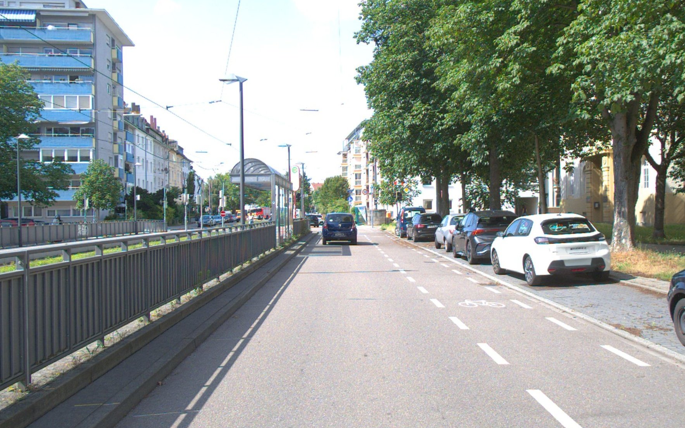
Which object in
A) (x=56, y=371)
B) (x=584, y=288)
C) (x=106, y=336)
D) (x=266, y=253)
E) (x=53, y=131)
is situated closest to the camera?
(x=56, y=371)

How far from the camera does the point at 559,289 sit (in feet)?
41.6

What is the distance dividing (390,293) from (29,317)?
856 centimetres

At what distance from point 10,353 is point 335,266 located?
1423 cm

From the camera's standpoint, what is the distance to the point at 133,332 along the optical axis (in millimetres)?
6742

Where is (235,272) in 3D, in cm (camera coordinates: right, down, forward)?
(-225, 117, 1324)

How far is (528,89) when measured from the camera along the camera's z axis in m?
21.2

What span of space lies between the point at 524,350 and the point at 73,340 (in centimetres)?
470

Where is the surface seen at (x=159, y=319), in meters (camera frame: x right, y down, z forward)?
(-2.23, 1.22, 7.65)

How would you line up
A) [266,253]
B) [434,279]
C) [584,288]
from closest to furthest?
[584,288] < [434,279] < [266,253]

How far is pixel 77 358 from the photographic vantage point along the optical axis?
17.8 ft

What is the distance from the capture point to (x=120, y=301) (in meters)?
6.38

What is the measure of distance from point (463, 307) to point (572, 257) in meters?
3.74

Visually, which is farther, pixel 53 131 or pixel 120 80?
pixel 120 80

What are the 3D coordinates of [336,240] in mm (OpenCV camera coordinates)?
(-291, 1225, 30396)

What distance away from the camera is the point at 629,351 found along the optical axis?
7.08m

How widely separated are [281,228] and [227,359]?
56.3 feet

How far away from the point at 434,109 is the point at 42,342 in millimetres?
25217

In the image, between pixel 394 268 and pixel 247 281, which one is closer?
pixel 247 281

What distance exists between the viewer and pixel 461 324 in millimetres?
8750

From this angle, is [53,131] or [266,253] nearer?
[266,253]

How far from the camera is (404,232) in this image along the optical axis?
1510 inches

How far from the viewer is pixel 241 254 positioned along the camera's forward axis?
14.3 m
